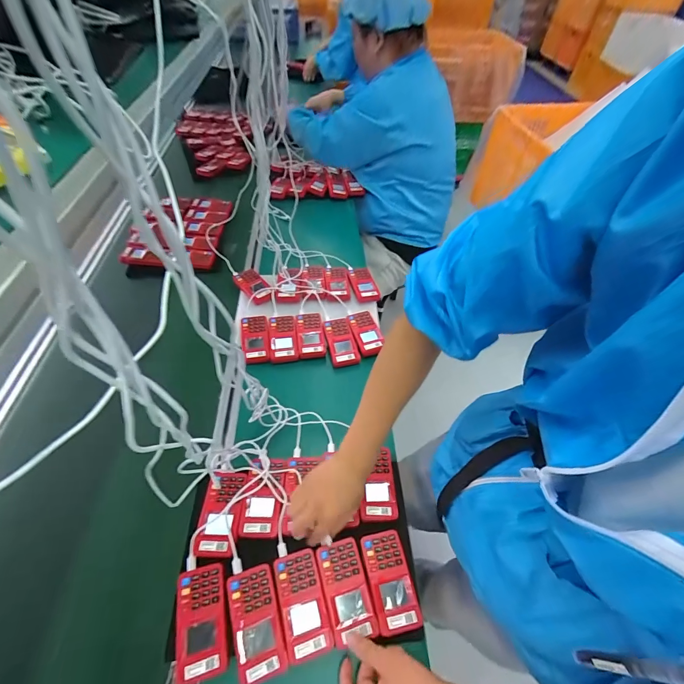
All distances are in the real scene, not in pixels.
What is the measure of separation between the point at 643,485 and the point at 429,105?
46.78 inches

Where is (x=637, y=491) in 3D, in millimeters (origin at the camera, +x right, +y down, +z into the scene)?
(177, 90, 205)

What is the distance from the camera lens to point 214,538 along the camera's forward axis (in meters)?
0.519

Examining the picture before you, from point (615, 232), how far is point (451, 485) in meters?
0.347

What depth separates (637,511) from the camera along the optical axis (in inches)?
8.20

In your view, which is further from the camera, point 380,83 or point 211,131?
point 211,131

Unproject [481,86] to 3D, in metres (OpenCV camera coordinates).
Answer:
(0.693, -1.266, 1.700)

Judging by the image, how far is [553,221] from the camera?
0.220 metres

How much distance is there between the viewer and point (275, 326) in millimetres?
801

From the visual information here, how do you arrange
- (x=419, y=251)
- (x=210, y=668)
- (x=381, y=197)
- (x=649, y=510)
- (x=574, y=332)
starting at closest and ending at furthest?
1. (x=649, y=510)
2. (x=574, y=332)
3. (x=210, y=668)
4. (x=381, y=197)
5. (x=419, y=251)

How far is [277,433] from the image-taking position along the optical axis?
632mm

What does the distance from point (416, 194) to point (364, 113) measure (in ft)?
0.990

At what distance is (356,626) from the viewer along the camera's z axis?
46.5 centimetres

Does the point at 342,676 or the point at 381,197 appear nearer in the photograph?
the point at 342,676

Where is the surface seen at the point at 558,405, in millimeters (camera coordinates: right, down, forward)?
(170, 50, 270)

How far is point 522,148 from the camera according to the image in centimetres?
137.2

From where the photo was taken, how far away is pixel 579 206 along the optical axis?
20.8cm

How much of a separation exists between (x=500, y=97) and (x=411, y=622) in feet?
7.533

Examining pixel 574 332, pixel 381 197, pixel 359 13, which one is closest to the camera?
pixel 574 332

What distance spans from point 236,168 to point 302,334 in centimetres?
81.1

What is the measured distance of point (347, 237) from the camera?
125.5 centimetres

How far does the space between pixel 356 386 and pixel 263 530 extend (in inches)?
14.38
